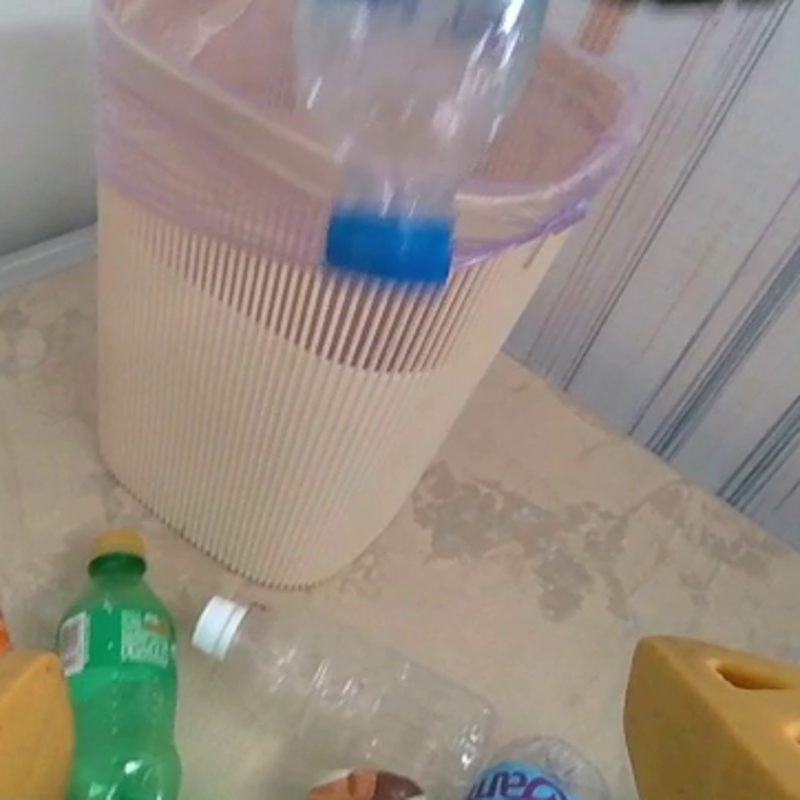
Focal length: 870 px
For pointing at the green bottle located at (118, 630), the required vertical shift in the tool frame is down.
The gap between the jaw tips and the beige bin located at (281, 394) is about 0.328 meters.
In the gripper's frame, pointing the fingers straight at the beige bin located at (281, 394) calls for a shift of 0.028 meters left and 0.125 meters down.
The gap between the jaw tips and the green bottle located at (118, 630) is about 0.359 meters.
